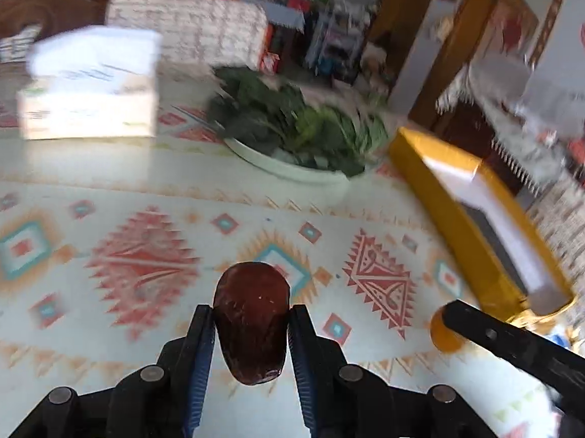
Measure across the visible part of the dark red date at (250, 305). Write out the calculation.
Physical span ≈ 5.0 cm
Endpoints: (246, 385), (253, 261)
Span in pixels = √((253 − 246)² + (385 − 261)²) = 124 px
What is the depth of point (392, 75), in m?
2.779
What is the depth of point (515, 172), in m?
1.013
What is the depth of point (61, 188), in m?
0.221
